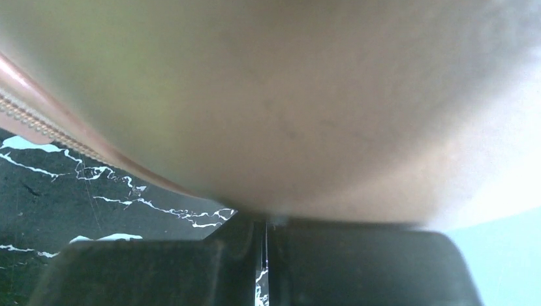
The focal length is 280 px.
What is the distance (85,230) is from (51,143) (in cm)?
6.3

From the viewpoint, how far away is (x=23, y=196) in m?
0.168

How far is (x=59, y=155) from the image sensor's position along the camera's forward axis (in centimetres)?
17.6

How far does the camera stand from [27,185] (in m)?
0.169

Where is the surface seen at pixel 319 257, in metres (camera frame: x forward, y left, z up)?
(0.032, -0.006, -0.012)

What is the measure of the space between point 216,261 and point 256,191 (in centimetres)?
4.8

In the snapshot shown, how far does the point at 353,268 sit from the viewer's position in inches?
1.24

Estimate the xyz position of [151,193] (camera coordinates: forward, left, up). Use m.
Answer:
(0.213, 0.091, -0.031)

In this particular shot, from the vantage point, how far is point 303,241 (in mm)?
34

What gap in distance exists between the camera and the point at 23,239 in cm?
17.1

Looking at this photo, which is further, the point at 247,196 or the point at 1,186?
the point at 1,186

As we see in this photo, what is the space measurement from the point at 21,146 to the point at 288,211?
6.80 inches

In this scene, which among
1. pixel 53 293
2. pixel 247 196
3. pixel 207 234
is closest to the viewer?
pixel 53 293

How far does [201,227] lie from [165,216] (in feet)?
0.114

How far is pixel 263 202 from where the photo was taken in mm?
84

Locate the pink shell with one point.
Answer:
[305,93]

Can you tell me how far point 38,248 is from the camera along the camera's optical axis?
176 millimetres

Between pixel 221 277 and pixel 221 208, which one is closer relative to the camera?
pixel 221 277
